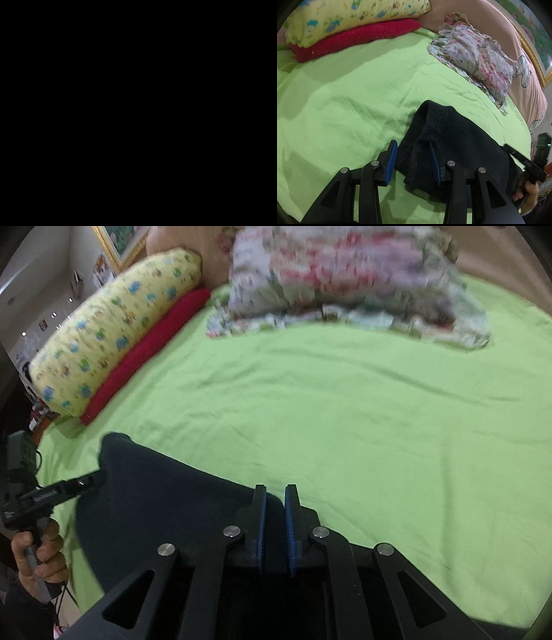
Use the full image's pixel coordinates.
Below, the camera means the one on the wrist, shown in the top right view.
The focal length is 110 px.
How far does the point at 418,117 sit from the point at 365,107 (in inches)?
2.74

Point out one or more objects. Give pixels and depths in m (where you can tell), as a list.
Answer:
- pink padded headboard [524,89]
- floral pillow [474,57]: 0.298 m

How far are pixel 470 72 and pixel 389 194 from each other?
1.416 feet

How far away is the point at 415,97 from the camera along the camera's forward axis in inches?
6.87

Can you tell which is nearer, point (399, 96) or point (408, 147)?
point (408, 147)

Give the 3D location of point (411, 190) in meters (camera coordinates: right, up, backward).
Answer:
(-0.001, -0.086, -0.100)

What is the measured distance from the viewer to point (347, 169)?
0.064m

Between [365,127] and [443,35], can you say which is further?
[443,35]

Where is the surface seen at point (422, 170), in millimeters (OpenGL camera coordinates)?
(10, -58, -103)

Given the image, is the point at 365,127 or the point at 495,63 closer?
the point at 365,127

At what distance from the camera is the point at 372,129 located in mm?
116

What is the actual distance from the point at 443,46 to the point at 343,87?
0.376 meters

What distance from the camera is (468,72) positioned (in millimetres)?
342

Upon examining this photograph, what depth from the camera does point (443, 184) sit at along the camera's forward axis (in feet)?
0.207

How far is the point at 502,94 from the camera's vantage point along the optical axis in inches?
13.35

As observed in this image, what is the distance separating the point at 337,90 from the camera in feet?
0.377

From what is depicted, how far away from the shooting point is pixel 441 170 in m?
0.071

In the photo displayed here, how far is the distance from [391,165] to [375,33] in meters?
0.303
